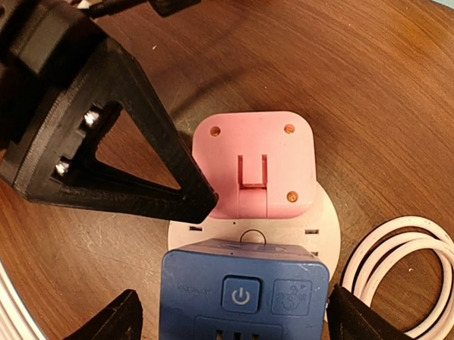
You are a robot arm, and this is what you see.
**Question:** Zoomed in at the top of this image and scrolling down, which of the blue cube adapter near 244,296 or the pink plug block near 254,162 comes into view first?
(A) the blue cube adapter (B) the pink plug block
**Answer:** (B) the pink plug block

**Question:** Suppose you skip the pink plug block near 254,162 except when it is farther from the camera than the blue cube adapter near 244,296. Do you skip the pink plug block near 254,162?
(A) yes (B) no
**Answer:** (B) no

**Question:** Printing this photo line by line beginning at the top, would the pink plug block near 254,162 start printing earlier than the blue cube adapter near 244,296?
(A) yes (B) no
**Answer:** (A) yes

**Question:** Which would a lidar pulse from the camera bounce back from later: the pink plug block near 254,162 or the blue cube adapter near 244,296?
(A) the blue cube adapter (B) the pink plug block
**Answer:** (B) the pink plug block

